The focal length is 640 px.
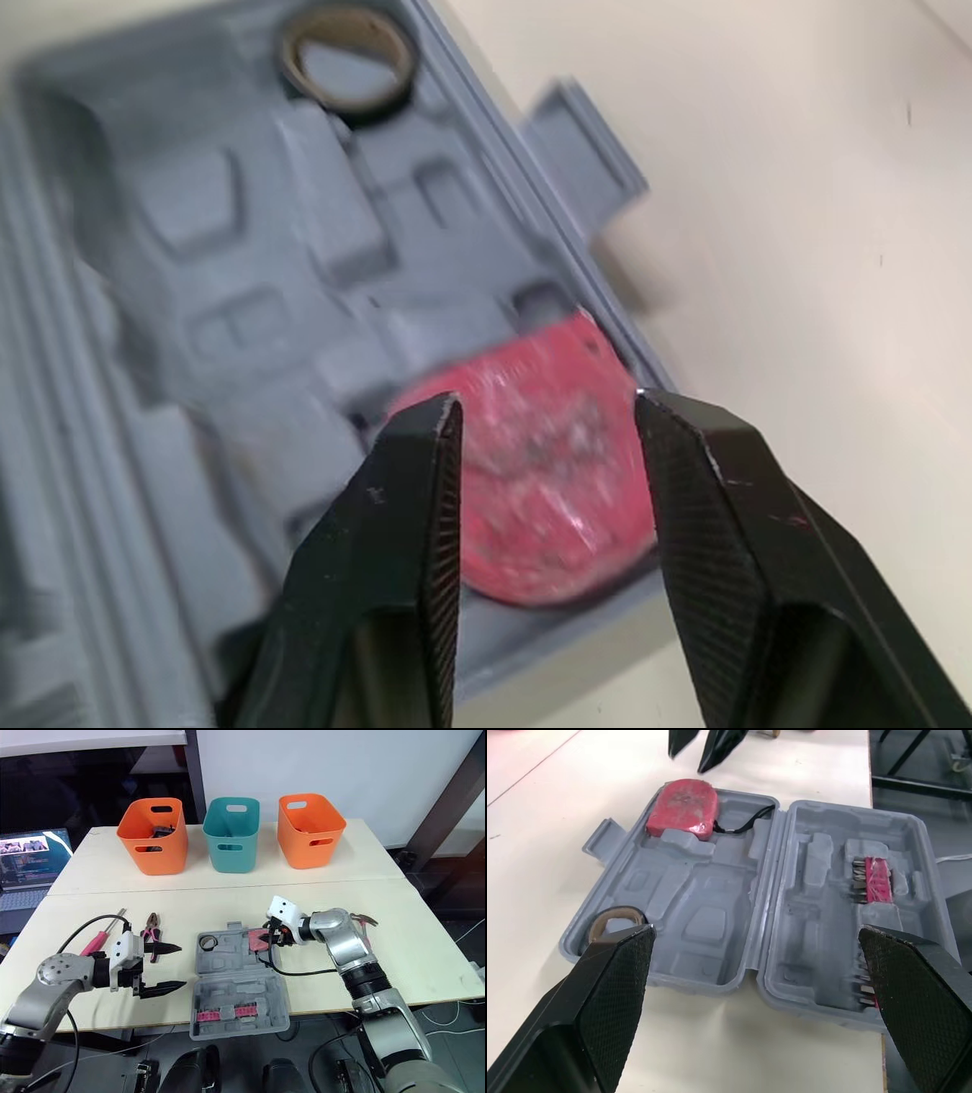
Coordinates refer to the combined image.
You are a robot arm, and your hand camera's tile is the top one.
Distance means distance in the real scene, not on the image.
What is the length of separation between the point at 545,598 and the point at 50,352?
0.129 meters

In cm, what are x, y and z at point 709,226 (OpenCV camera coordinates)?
(7.0, -4.3, 20.0)

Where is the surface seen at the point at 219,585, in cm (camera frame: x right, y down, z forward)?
(-5.7, 4.8, 13.8)

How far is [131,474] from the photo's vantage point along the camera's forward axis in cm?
14.2

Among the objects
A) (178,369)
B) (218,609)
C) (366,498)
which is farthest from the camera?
(178,369)

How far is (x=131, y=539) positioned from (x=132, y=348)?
48mm

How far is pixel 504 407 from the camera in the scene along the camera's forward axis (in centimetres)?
14.8

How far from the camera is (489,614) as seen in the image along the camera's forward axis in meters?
0.140

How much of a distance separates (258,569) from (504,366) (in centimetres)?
7.2

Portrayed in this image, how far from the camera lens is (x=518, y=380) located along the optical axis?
15.1 cm

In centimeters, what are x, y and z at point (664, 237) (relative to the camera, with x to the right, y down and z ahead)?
(5.5, -3.9, 19.6)

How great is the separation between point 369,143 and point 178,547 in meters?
0.121

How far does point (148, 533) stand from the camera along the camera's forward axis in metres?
0.138

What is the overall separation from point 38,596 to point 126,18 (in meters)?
0.187

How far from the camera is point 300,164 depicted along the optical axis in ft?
0.583

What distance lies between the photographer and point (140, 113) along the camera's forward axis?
191 millimetres

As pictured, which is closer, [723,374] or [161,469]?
[161,469]

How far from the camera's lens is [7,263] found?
0.162 m

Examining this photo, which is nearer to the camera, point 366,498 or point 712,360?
point 366,498

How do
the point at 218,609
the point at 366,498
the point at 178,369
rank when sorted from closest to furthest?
the point at 366,498, the point at 218,609, the point at 178,369

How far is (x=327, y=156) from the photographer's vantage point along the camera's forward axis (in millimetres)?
179

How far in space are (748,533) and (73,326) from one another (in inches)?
6.22

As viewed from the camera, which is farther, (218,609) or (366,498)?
(218,609)
